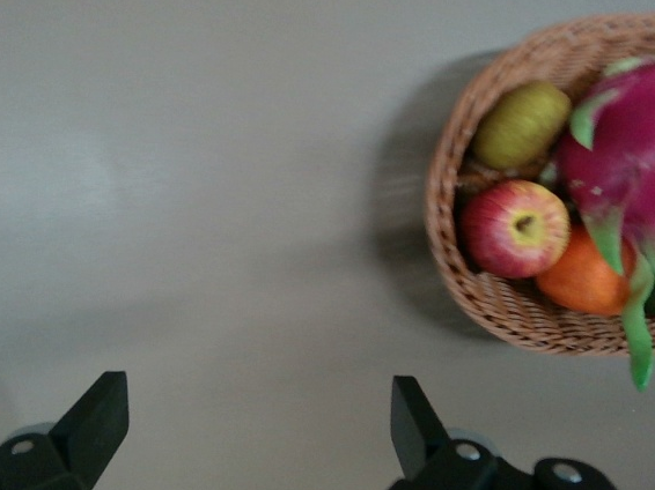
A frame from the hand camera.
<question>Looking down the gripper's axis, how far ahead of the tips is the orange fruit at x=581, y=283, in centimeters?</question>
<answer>~15.7 centimeters</answer>
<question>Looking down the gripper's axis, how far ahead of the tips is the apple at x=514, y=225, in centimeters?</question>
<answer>~15.3 centimeters</answer>
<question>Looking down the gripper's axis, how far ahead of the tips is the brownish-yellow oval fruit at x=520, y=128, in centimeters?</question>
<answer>~15.2 centimeters</answer>
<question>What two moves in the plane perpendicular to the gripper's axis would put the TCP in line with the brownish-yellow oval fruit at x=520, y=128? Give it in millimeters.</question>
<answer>right by 169 millimeters / up by 120 millimeters</answer>
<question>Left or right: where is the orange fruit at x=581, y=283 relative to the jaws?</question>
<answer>right</answer>
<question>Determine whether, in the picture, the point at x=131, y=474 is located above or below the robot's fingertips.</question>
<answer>below</answer>
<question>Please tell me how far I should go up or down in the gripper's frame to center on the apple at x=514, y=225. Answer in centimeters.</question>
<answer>up by 5.3 centimeters</answer>
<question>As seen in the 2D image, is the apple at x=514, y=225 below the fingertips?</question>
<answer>no</answer>
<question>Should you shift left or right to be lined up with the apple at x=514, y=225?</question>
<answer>right</answer>
